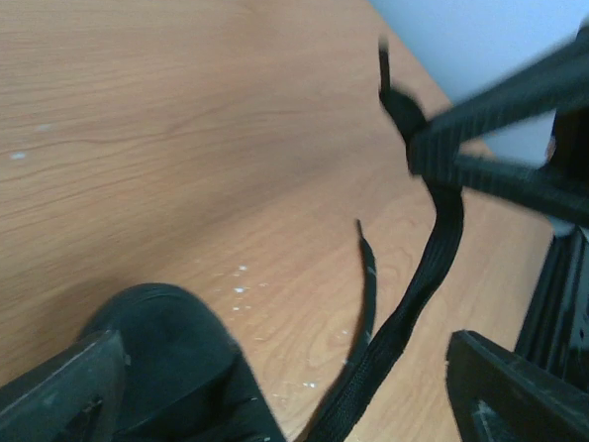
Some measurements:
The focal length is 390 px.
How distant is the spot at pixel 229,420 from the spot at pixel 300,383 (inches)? roughly 3.5 in
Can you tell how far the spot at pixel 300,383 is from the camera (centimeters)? roughly 23.3 cm
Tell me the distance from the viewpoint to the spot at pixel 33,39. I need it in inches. roughly 9.5 in
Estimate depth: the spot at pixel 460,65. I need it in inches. roughly 25.3 in
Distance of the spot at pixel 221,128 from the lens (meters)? roughly 0.300 m
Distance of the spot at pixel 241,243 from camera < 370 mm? yes
